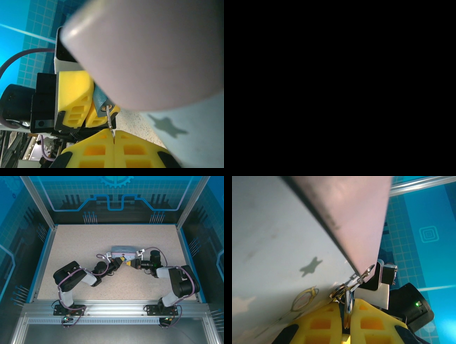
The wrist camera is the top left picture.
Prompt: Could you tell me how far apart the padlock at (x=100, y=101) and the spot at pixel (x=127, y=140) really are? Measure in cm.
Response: approx 3.3 centimetres

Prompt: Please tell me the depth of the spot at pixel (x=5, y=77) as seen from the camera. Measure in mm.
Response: 690 millimetres.

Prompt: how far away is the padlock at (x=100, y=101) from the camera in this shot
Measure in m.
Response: Approximately 0.096 metres.

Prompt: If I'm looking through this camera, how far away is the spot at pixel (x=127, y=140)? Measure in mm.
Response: I'd say 74 millimetres.

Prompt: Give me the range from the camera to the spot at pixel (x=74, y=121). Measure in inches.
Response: Approximately 4.8 inches.

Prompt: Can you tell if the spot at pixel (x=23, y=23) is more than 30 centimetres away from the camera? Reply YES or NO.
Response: YES.

